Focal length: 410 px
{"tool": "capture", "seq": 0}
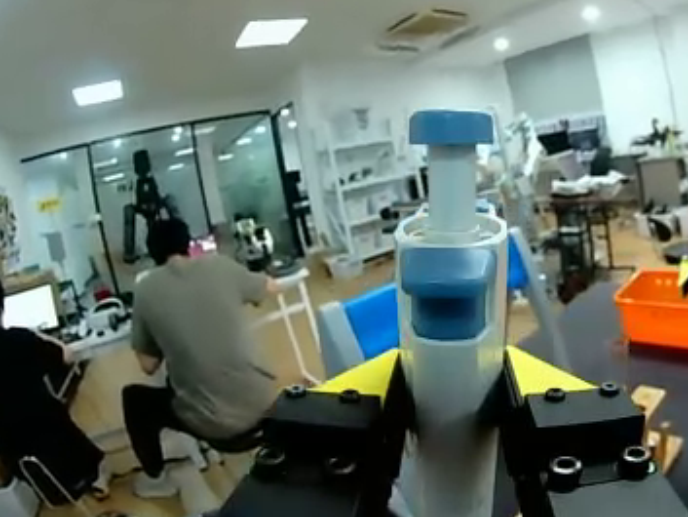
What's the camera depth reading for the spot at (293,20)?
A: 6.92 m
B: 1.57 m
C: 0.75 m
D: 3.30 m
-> D: 3.30 m
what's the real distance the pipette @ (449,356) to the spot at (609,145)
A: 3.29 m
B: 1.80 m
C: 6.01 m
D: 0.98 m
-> C: 6.01 m
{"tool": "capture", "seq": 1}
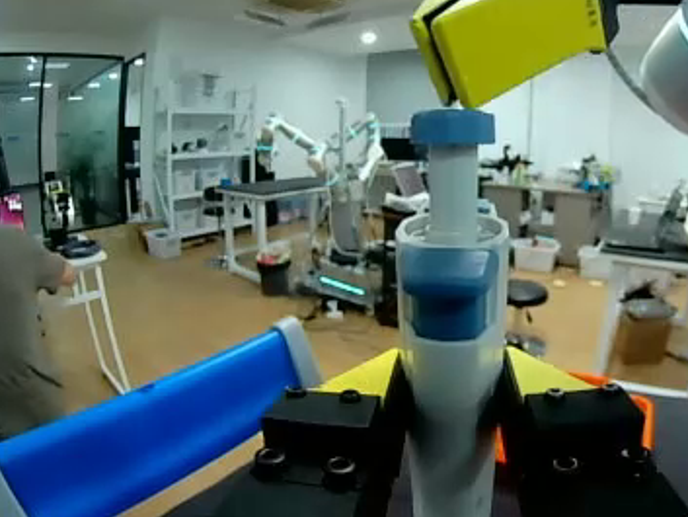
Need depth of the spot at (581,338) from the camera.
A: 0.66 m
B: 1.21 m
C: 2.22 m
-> C: 2.22 m
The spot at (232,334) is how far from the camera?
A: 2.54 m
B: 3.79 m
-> A: 2.54 m
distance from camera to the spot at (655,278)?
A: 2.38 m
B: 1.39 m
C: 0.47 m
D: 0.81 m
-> A: 2.38 m
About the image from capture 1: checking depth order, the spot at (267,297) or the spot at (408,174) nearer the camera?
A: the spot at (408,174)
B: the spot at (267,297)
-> A: the spot at (408,174)
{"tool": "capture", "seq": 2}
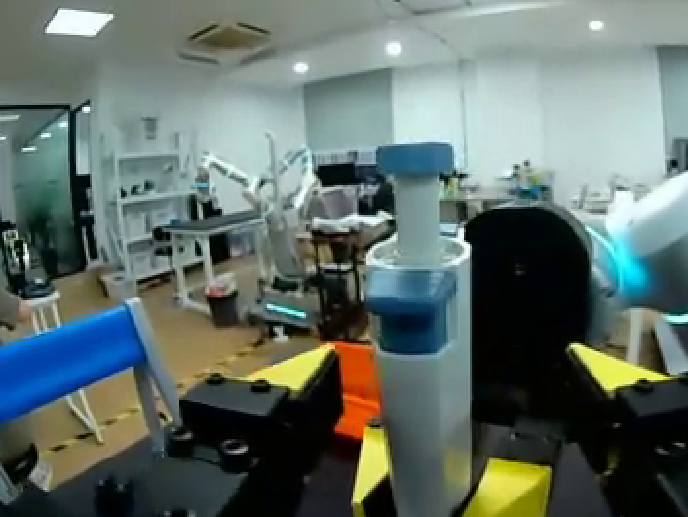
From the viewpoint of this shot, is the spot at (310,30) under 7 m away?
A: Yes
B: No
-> A: Yes
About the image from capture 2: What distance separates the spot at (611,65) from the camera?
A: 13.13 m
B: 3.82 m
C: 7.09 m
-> B: 3.82 m
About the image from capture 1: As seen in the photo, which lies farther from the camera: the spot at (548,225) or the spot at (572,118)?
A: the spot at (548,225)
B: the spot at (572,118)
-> B: the spot at (572,118)
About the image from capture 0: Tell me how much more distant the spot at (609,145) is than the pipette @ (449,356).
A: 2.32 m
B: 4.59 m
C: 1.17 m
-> B: 4.59 m
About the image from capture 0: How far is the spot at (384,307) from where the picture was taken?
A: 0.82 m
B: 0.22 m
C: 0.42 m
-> C: 0.42 m
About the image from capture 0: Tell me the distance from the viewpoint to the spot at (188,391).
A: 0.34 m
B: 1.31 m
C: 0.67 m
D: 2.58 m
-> B: 1.31 m
